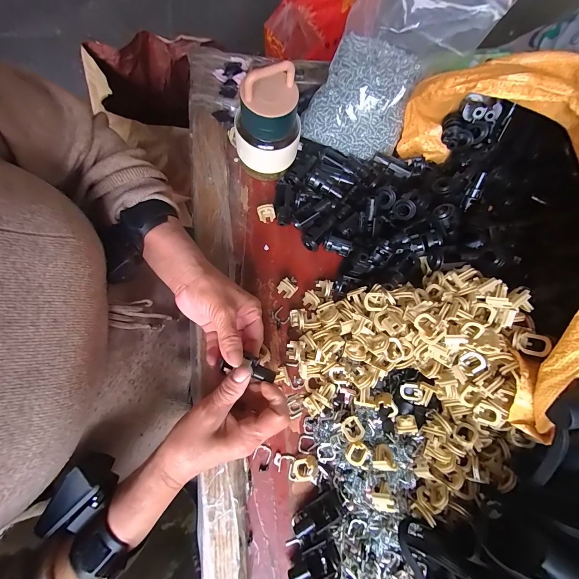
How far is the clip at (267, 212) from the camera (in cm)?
37.0
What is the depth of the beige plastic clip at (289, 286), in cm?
35.3
